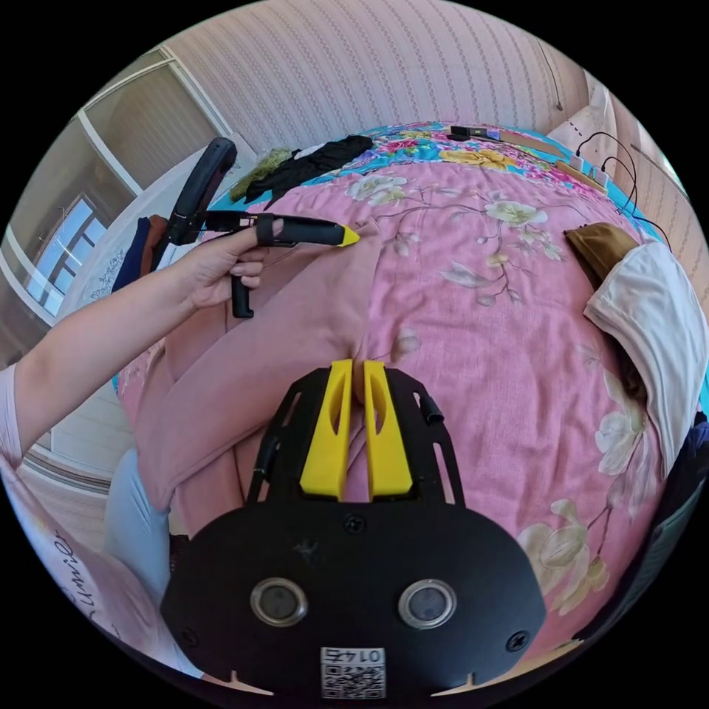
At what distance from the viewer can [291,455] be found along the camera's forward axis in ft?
0.220

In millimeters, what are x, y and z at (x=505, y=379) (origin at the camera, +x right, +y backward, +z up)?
(117, -138, -12)

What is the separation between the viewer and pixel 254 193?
0.645 meters

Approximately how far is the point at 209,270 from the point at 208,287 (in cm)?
2.2

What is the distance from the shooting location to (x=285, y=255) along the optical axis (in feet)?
0.932

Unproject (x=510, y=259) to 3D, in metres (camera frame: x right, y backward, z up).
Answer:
(0.177, -0.181, 0.119)

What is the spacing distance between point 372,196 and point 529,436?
1.336ft

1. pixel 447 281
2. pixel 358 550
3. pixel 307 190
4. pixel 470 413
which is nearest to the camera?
pixel 358 550

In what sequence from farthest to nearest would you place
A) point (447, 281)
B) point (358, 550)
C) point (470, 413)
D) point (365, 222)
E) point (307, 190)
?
point (307, 190)
point (365, 222)
point (447, 281)
point (470, 413)
point (358, 550)

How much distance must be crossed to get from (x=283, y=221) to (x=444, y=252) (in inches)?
7.02

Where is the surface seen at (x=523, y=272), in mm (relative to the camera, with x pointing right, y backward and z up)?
(184, -169, 100)

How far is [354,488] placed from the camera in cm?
13.5

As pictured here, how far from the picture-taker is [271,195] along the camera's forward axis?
548 millimetres

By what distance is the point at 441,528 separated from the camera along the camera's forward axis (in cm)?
4.2

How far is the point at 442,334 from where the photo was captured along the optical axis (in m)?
0.169

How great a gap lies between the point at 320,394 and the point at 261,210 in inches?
27.09

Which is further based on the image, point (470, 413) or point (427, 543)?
point (470, 413)

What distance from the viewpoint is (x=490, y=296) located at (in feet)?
0.560

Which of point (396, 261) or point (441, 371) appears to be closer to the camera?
point (441, 371)

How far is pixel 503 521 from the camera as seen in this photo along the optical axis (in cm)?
9.8

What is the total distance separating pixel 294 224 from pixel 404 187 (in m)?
0.252

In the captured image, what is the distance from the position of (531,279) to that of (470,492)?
0.703ft

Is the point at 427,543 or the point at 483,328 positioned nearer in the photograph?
the point at 427,543
